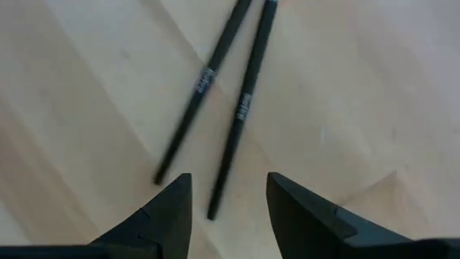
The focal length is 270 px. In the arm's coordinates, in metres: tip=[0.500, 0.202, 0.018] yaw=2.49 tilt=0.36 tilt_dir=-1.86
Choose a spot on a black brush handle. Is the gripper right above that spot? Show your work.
Black brush handle: at (233, 141)
Going straight down, the gripper lands at: (236, 180)
Offset right in the picture: about -0.002 m
Offset up in the picture: about 0.017 m
Picture right, in the arm's axes = (cos(yaw), sin(yaw)) = (cos(2.49), sin(2.49)) = (-0.795, 0.606)
Picture up, in the arm's axes = (-sin(yaw), cos(yaw)) = (-0.606, -0.795)
Move = offset right * picture right + offset up * picture up = -0.002 * (-0.795, 0.606) + 0.017 * (-0.606, -0.795) = (-0.009, -0.015) m
New position = tip + move = (0.500, 0.202) + (-0.009, -0.015) = (0.491, 0.187) m
Distance to move = sqrt((-0.009)^2 + (-0.015)^2) = 0.017 m
Lined up (within 0.02 m)? 0.017 < 0.02, so yes
